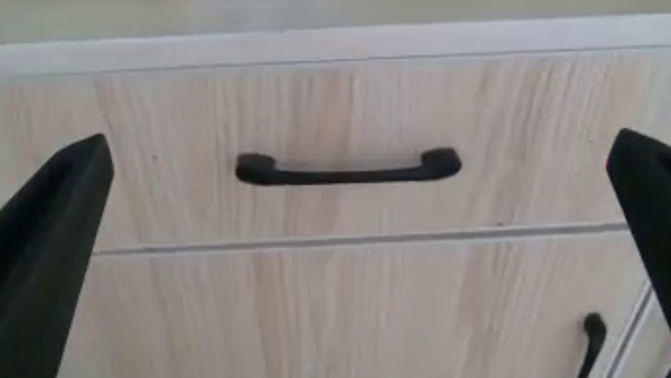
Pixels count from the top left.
Compute the depth of pixel (215,168) in camera coordinates. Use inches.
approx. 15.0 in

closer one? pixel (524,331) / pixel (0,69)
pixel (0,69)

Based on this photo, what's the distance between pixel (579,300) and pixel (246,260), in inches?
approx. 10.5 in

Compute the depth of pixel (187,107) in camera coordinates. Use inches.
approx. 13.8 in

the depth at pixel (579,300), in inches?
approx. 20.2 in

How far do you reckon pixel (187,107) is from pixel (524,331), in inches?
approx. 13.3 in

Determine the distance from pixel (215,168) to pixel (0,69). Use inches.
approx. 4.9 in

In this picture, how far from the camera is pixel (182,146), in inches?
approx. 14.5 in

